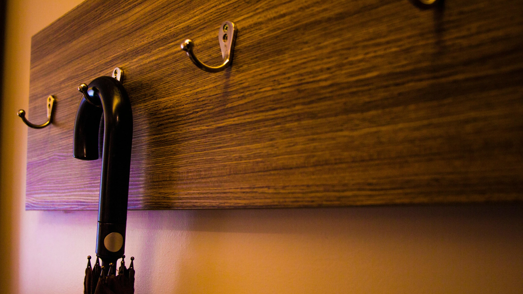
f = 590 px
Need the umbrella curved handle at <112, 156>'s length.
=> ~7.8 inches
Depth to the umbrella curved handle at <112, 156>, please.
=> ~24.4 inches
